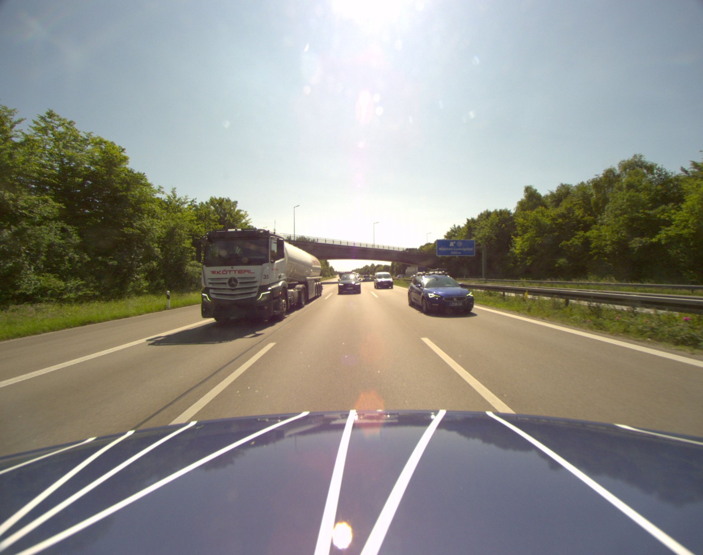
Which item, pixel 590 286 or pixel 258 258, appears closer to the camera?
pixel 258 258

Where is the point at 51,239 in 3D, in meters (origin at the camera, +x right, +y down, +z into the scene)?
(-13.63, -1.70, 12.15)

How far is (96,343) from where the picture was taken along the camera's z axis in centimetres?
759

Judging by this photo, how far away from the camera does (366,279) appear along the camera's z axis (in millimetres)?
63962

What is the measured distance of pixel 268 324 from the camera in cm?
958

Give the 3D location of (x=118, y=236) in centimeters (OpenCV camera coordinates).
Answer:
(-1412, -248, 1619)

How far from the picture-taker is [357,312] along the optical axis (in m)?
11.8

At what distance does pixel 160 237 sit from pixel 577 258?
4683cm

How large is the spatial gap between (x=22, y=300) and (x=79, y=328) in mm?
4365

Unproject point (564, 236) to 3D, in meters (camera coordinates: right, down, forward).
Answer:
(31.04, -5.91, 38.48)

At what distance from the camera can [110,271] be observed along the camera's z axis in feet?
51.7

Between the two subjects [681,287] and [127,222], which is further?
[681,287]

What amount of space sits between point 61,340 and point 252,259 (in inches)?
239

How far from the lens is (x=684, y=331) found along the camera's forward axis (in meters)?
5.44

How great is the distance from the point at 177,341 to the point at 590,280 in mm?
41930

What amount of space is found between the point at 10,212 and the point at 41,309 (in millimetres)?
4453

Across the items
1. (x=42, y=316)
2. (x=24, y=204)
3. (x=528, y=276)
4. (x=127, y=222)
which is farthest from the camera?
(x=528, y=276)

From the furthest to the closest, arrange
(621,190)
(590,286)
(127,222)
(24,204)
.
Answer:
1. (621,190)
2. (590,286)
3. (127,222)
4. (24,204)

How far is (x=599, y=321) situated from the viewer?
7809 millimetres

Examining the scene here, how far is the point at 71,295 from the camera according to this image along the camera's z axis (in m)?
13.2

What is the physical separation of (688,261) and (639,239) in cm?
377

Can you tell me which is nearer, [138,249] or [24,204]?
[24,204]

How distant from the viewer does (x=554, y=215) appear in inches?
1592
